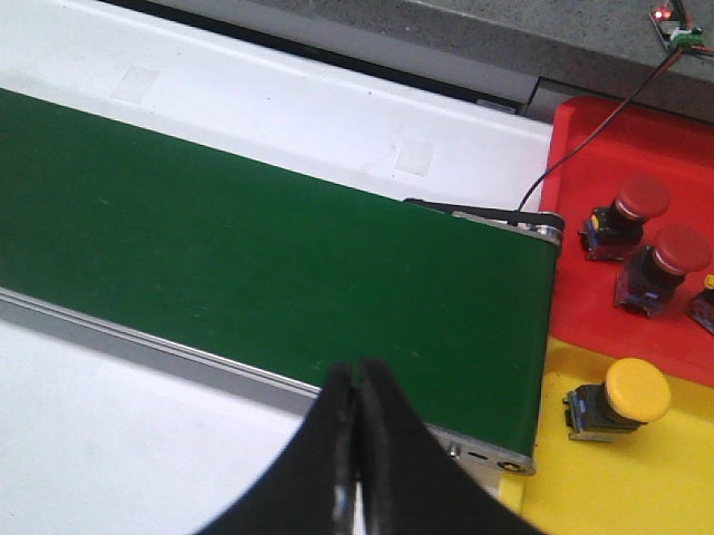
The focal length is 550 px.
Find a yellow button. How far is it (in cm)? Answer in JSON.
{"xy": [636, 387], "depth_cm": 32.3}
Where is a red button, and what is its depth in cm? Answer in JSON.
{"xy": [643, 195], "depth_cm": 39.8}
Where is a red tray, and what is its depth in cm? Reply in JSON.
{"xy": [667, 147], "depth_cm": 51.3}
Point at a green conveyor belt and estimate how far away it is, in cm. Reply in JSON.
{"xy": [259, 264], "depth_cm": 35.7}
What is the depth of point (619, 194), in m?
0.401
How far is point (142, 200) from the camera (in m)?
0.376
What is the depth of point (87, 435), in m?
0.364
